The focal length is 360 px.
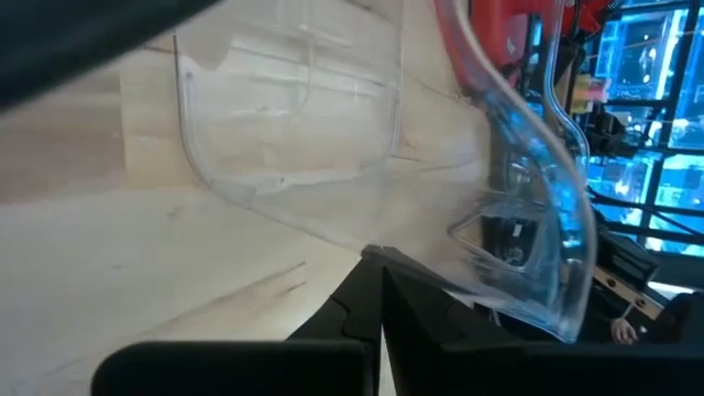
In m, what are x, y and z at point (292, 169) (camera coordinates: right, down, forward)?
(-0.028, -0.014, 0.160)

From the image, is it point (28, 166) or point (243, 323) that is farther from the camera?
point (243, 323)

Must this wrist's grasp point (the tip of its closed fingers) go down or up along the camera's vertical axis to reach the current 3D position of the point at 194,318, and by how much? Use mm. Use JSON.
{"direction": "down", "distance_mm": 23}

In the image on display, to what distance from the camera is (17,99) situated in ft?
0.261

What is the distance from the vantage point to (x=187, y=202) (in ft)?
0.389

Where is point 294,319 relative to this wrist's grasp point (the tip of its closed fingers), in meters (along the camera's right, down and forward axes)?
(-0.040, 0.039, 0.064)

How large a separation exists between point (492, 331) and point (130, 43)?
0.114 m

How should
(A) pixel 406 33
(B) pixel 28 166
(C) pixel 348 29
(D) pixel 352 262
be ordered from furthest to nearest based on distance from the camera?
(A) pixel 406 33 > (D) pixel 352 262 > (C) pixel 348 29 > (B) pixel 28 166

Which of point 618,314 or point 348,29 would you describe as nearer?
point 348,29

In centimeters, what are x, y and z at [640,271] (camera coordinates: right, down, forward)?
(21.2, 5.2, 26.1)

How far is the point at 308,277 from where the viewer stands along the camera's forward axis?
179 mm

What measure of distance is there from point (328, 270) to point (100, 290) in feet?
0.359

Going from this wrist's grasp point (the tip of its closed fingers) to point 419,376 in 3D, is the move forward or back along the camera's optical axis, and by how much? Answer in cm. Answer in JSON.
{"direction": "back", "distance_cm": 4.0}

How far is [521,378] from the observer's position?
0.121 feet

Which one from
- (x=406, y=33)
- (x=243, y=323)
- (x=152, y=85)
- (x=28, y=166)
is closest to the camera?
(x=28, y=166)

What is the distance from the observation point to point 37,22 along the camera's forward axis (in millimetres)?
81

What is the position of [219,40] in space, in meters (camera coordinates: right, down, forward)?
(-0.045, -0.054, 0.119)

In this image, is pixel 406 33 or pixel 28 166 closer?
pixel 28 166

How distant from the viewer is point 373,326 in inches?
2.47

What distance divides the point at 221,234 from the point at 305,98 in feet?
0.235

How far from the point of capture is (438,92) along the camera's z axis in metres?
0.290

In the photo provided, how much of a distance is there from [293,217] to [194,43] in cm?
8.0

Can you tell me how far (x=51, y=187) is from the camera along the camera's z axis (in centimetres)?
8.7

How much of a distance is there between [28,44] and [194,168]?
0.164ft

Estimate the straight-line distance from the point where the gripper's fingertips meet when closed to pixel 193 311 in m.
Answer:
0.072

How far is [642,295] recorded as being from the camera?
250 millimetres

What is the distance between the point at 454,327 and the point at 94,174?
97 mm
